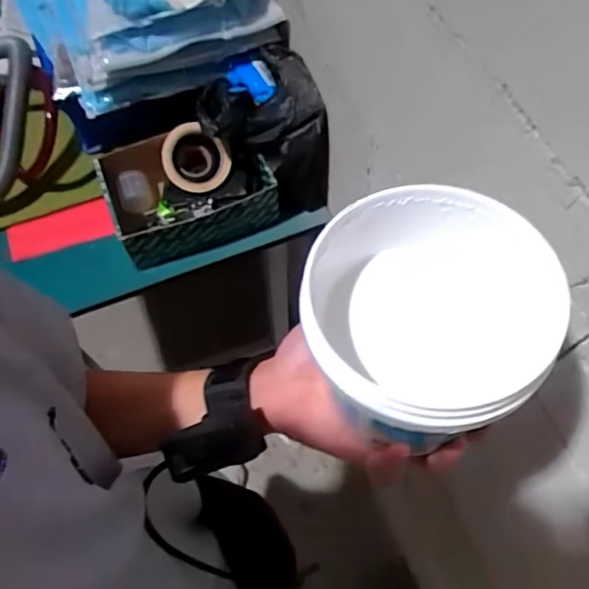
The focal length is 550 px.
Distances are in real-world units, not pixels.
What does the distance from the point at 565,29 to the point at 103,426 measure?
1.452ft

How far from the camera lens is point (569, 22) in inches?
15.50

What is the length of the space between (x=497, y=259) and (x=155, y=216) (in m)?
0.68

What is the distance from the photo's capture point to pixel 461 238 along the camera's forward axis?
12.54 inches

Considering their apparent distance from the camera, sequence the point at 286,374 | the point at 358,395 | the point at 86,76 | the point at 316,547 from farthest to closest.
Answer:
the point at 316,547
the point at 86,76
the point at 286,374
the point at 358,395

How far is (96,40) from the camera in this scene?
742 millimetres

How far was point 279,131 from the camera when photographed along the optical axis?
776 millimetres

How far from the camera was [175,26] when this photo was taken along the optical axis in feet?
2.47

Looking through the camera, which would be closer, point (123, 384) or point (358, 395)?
point (358, 395)

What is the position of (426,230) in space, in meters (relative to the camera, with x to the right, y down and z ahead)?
(0.079, -0.038, 0.329)

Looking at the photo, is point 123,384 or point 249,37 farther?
point 249,37

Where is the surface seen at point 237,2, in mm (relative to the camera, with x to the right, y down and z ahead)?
(-79, -405, 766)

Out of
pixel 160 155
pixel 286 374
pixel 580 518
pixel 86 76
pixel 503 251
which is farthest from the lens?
pixel 160 155

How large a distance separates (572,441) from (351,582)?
1003 millimetres

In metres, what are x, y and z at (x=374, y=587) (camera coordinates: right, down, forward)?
(0.187, 0.685, 1.287)

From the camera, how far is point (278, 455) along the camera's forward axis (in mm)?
1472

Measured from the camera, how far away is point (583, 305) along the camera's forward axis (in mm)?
399

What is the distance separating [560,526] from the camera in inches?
20.66

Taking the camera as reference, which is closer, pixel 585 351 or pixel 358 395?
pixel 358 395

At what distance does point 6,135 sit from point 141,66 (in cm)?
29.4

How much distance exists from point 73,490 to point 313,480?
1216 mm

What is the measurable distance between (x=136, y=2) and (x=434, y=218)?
1.905 ft

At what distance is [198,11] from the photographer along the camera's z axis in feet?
2.43
